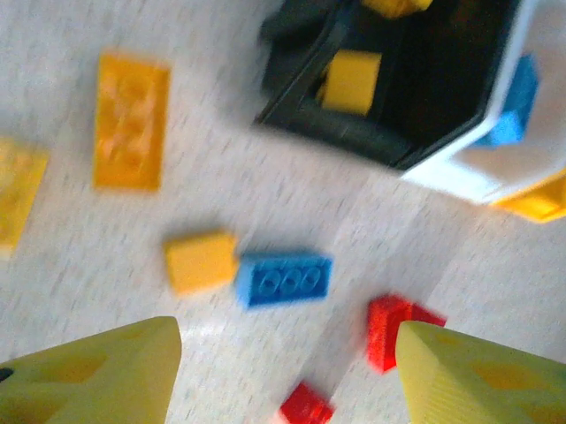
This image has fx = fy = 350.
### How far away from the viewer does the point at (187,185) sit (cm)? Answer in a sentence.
The distance between the lens and the point at (187,185) is 20.5 cm.

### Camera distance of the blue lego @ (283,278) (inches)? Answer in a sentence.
Measured from the camera, the blue lego @ (283,278) is 9.0 in away.

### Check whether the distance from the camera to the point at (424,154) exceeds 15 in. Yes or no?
no

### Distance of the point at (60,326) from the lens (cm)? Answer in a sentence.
In camera coordinates, the point at (60,326) has a depth of 18.8 cm.

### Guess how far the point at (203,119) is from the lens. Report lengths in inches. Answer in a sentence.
From where the picture was taken, the point at (203,119) is about 7.9 in away.

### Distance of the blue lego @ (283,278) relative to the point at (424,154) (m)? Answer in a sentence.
The distance separating the point at (424,154) and the blue lego @ (283,278) is roughly 0.124 m.

